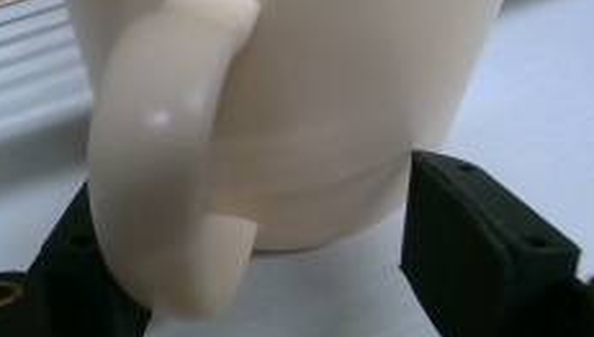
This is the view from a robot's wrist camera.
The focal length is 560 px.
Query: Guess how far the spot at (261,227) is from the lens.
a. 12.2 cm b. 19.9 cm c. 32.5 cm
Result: a. 12.2 cm
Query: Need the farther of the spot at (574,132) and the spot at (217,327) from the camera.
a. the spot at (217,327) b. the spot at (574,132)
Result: b. the spot at (574,132)
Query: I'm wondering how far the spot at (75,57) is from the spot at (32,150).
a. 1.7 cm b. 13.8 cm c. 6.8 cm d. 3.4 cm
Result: d. 3.4 cm
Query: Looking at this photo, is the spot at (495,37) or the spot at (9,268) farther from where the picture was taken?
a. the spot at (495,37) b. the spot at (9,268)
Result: a. the spot at (495,37)
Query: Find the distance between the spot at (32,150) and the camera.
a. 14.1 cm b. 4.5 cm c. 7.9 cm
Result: a. 14.1 cm
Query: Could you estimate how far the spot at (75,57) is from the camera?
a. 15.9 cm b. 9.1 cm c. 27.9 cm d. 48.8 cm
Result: a. 15.9 cm
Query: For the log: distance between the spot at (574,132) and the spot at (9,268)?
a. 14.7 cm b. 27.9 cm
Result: a. 14.7 cm
